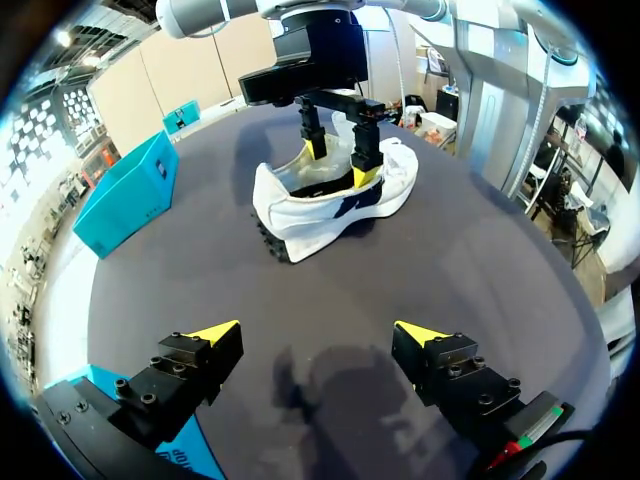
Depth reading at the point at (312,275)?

In this image, the depth of the point at (312,275) is roughly 0.265 metres.

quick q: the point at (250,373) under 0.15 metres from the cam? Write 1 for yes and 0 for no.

0

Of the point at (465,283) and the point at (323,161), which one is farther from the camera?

Of the point at (323,161) and the point at (465,283), the one with the larger depth is the point at (323,161).

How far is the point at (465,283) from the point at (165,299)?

As the crow flies, the point at (465,283) to the point at (165,299) is 0.440 metres.

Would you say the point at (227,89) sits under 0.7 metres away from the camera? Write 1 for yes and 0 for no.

0

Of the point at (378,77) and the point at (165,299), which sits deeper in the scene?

Looking at the point at (378,77) and the point at (165,299), the one further back is the point at (378,77).

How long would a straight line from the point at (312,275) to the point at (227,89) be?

The actual distance between the point at (312,275) and the point at (227,89) is close to 2.291 metres.

